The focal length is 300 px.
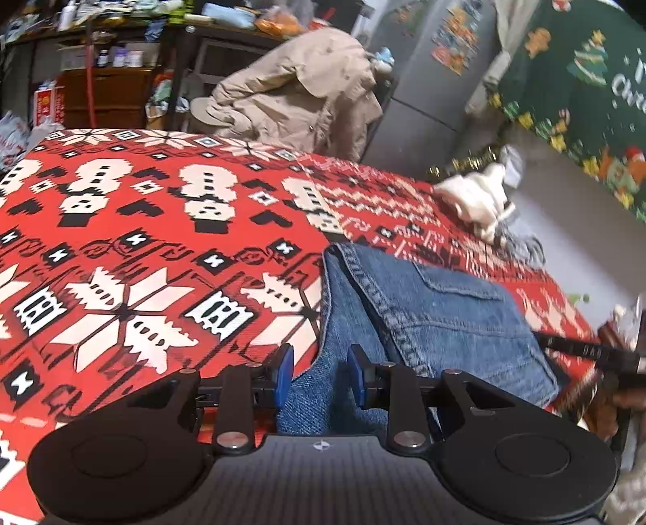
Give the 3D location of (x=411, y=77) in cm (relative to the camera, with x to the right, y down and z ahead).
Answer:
(43.0, -99.4, 116.8)

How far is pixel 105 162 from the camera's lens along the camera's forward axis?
277mm

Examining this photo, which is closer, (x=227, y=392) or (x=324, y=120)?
(x=227, y=392)

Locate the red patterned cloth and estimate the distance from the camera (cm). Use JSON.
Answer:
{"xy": [141, 242], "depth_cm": 21.3}

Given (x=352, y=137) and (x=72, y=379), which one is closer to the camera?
(x=72, y=379)

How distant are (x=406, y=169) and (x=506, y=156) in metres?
0.59

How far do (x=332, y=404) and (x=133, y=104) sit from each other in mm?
1569

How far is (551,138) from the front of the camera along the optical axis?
2.841 feet

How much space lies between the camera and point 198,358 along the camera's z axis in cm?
16.6

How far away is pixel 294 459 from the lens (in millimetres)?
55

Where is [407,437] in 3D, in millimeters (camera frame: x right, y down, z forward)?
(19, 35, 60)

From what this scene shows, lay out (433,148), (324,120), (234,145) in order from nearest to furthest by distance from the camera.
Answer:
1. (234,145)
2. (324,120)
3. (433,148)

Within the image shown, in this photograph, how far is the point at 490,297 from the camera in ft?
0.96

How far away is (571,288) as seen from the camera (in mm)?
944

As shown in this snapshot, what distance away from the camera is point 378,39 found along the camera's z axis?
1.32 metres

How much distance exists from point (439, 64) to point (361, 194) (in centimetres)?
126.2

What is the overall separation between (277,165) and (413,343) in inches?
13.29

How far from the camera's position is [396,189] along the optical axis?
0.54 meters
